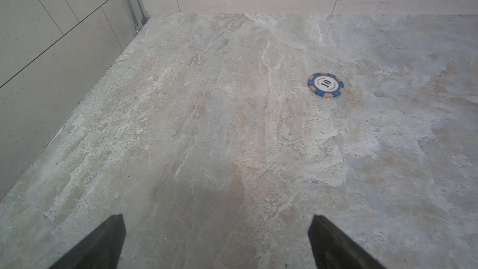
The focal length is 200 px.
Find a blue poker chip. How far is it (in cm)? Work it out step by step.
Location: (328, 86)
Endpoints: (308, 85), (343, 85)
Apparent size = 343 − 308 = 35 px
Actual size ≈ 4.2 cm
Depth = focal length × actual size / apparent size = 200 × 4.2 / 35 = 24.0 cm
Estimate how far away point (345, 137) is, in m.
0.199
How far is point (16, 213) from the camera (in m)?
0.185
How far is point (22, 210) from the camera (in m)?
0.186
